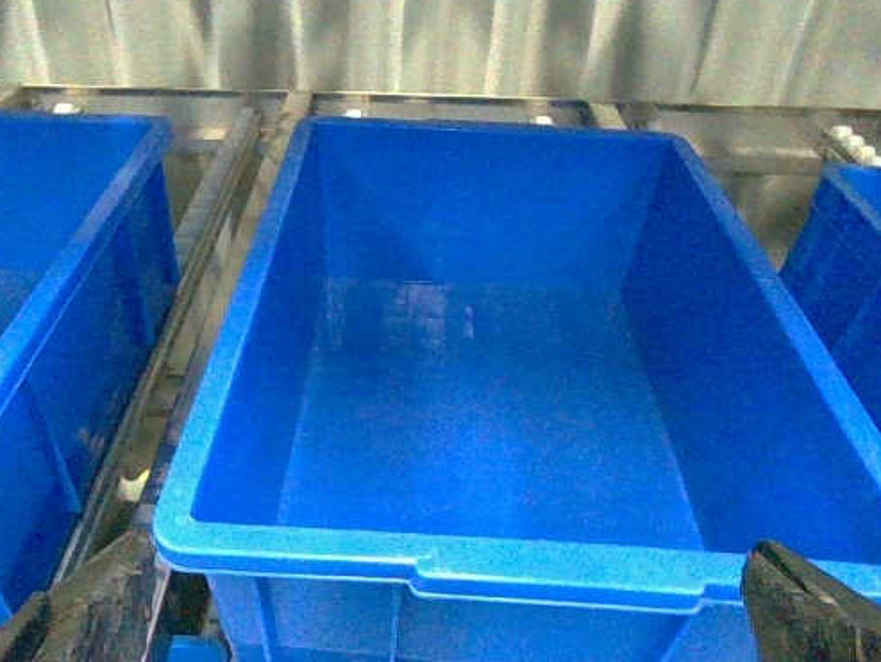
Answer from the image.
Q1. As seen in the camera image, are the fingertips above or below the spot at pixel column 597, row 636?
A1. above

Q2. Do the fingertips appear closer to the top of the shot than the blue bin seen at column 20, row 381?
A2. no

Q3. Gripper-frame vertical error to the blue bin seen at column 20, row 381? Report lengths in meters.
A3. down 0.123

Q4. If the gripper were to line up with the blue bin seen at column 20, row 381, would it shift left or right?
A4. left

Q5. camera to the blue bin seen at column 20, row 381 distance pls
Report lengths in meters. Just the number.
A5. 0.399

